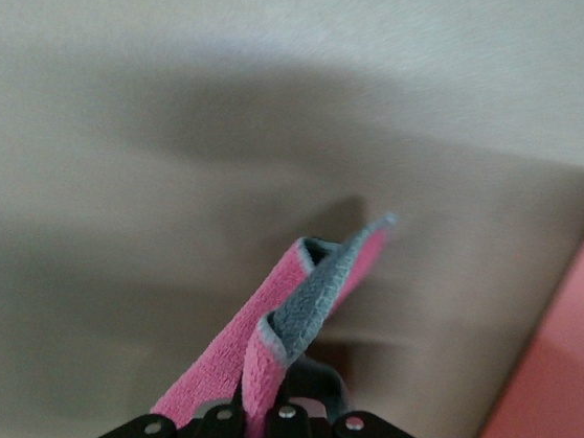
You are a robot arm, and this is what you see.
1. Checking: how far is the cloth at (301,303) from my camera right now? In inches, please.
Approximately 5.9 inches.
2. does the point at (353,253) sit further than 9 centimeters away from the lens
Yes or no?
Yes.
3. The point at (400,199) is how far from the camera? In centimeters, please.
Approximately 16.8 centimeters.
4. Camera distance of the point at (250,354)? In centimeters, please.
Approximately 13.5 centimeters.
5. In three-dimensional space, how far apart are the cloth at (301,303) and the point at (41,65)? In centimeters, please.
Approximately 13.7 centimeters.
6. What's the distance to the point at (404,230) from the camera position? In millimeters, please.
Approximately 173 millimeters.
